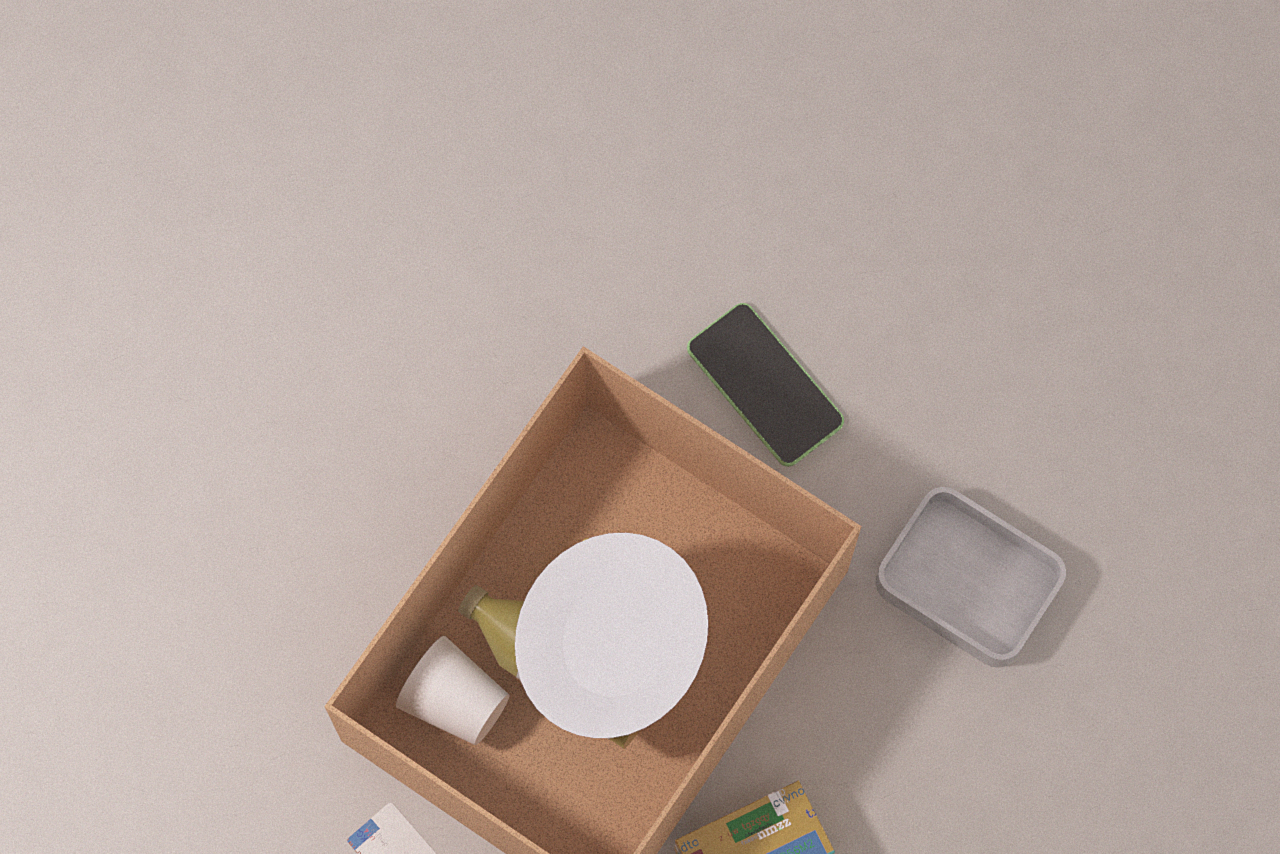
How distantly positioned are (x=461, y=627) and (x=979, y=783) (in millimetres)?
503

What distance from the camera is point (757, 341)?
288.1cm

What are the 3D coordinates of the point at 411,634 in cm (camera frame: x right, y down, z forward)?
(-21.0, 19.1, 275.2)

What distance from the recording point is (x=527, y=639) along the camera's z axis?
269.6cm

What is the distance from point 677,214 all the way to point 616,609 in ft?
1.468

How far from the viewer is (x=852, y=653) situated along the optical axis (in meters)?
2.804

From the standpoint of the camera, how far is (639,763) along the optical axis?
9.090 ft

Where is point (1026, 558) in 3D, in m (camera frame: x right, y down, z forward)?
(0.365, 0.124, 2.828)

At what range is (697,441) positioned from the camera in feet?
8.972

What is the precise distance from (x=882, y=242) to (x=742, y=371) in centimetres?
19.3

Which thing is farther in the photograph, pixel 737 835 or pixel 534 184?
pixel 534 184

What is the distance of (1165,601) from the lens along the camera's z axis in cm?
282.0

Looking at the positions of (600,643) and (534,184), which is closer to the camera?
(600,643)

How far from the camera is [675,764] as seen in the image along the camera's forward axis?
277.0 cm

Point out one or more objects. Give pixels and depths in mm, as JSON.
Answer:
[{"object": "tray", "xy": [970, 577], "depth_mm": 2822}, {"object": "phone", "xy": [765, 384], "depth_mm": 2869}]

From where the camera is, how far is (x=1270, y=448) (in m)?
2.863

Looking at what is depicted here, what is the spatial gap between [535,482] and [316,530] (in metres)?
0.212
